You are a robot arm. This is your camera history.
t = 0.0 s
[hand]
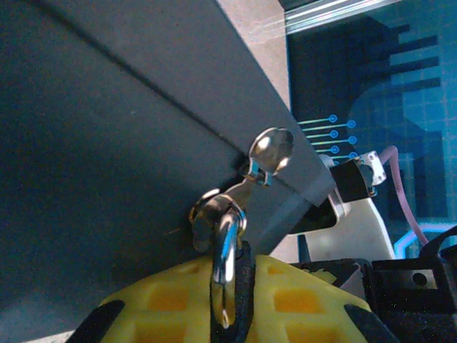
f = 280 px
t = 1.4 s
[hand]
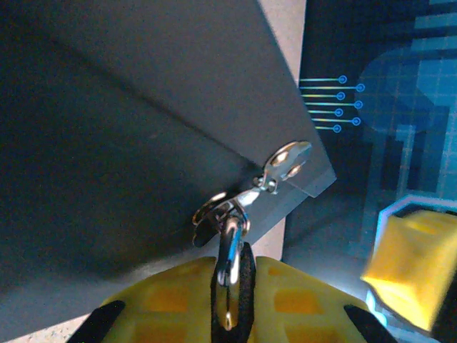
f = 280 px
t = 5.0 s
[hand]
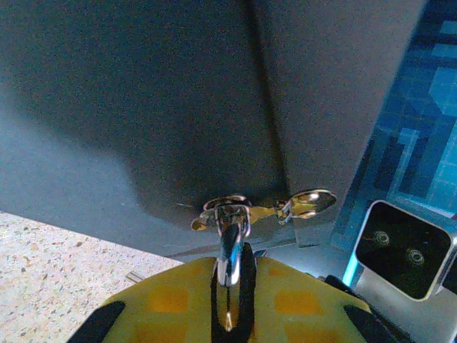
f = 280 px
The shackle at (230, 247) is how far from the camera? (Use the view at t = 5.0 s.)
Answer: 6.2cm, roughly.
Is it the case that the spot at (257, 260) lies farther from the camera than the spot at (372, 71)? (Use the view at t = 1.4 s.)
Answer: no
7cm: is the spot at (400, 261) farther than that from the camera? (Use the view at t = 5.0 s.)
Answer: yes
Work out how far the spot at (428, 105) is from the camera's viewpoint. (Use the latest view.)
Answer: I'd estimate 57.3cm.
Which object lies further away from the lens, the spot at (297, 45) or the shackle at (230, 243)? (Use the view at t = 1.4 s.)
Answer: Farther: the spot at (297, 45)
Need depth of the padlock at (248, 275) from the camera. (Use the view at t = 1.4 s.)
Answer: Somewhere near 7.0cm.
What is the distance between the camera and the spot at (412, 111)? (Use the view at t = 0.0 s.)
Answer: It's about 58.7cm away.
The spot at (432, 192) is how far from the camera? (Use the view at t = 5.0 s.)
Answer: About 57.8cm from the camera.
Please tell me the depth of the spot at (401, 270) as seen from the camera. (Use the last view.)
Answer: I'd say 14.9cm.
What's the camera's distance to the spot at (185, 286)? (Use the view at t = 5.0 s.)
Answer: Close to 7.0cm.
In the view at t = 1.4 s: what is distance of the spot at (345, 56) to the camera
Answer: 63.2cm or so.
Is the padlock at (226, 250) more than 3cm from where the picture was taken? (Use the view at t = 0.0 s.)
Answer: yes
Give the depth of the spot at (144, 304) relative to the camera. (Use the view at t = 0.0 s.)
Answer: I'd estimate 6.3cm.
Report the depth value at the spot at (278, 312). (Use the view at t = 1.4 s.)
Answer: Around 6.0cm.
